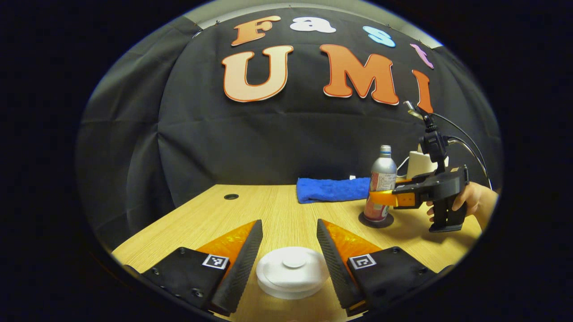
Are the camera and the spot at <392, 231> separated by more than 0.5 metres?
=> No.
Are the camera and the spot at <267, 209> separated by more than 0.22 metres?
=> Yes.
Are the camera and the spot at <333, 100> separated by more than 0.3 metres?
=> Yes.
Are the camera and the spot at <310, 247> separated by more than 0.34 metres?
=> No.
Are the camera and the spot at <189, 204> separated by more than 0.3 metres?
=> Yes.
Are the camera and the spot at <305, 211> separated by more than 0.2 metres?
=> Yes.
